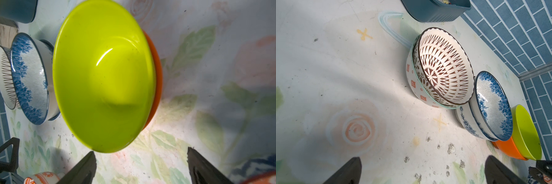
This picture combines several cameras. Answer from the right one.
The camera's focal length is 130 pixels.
The horizontal offset in the image from the tool tip to the blue bowl at (491, 105) is 15 cm right.
The forward offset of the lattice bowl at (443, 68) from the gripper's fingertips along the gripper's axis is 17 cm.
The blue bowl at (491, 105) has a depth from the camera of 28 cm.
Along its own axes, the gripper should go toward the lattice bowl at (443, 68) by 4 cm right and 0 cm up.
